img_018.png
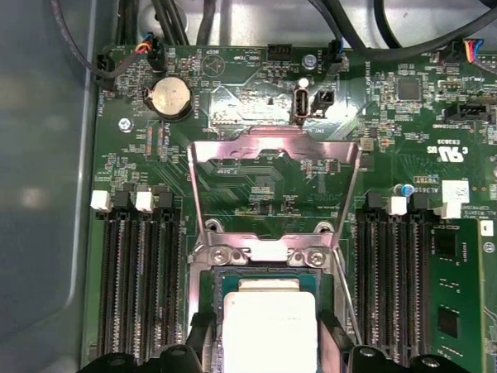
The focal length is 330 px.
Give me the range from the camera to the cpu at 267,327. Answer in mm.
147 mm
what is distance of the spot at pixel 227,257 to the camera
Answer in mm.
156 mm
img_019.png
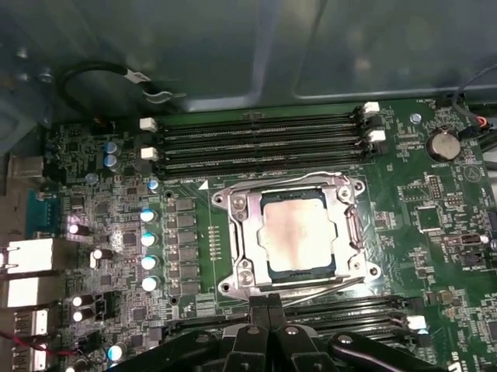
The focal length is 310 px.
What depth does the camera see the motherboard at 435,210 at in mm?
208 mm
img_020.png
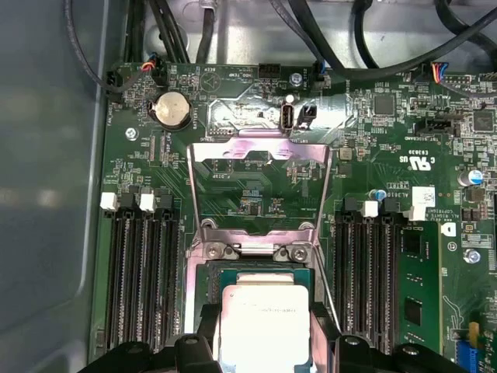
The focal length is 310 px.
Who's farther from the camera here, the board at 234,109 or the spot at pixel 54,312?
the board at 234,109
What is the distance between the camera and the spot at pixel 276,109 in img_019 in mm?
217 mm
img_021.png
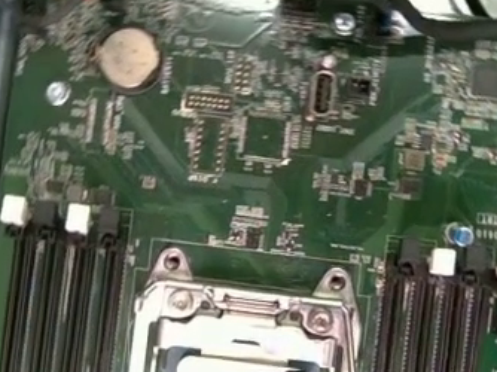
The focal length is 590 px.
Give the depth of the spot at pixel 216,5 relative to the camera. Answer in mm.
201 mm
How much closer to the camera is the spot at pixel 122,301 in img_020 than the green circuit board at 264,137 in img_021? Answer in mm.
33 mm
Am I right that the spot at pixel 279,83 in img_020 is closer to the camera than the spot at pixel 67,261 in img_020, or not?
nope
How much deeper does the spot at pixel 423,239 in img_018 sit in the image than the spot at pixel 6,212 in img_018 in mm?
44 mm
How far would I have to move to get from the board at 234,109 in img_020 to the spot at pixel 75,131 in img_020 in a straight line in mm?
85 mm
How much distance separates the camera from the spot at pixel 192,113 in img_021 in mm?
201 mm
